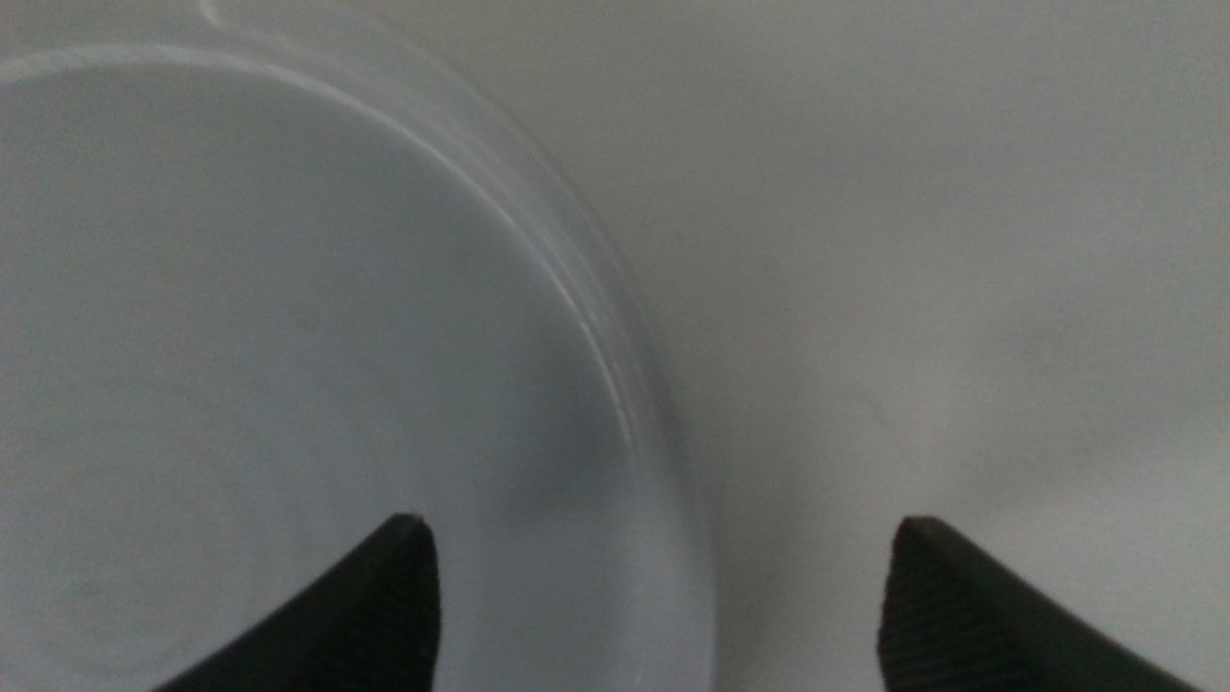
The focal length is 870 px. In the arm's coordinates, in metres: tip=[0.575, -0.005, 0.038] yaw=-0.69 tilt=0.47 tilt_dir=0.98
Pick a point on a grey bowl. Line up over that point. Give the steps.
Grey bowl: pixel (289, 385)
Going straight down, the gripper lands at: (656, 569)
Gap right in the image ≈ -0.058 m
Gap up in the image ≈ 0.028 m
Image right, in the arm's axes = (cos(yaw), sin(yaw)) = (cos(-0.69), sin(-0.69)) = (0.771, -0.637)
Image up, in the arm's axes = (-sin(yaw), cos(yaw)) = (0.637, 0.771)
Move = gap right × image right + gap up × image up = -0.058 × (0.771, -0.637) + 0.028 × (0.637, 0.771) = (-0.027, 0.059) m
Goal = tip + move = (0.575, -0.005) + (-0.027, 0.059) = (0.548, 0.054) m
Length of the move = √((-0.027)² + 0.059²) = 0.065 m
Lined up before the move (within 0.02 m)? 0.065 ≥ 0.02, so no
